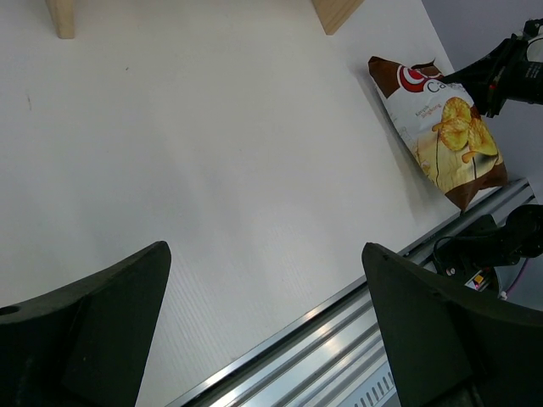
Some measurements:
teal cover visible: N
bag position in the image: [445, 128]
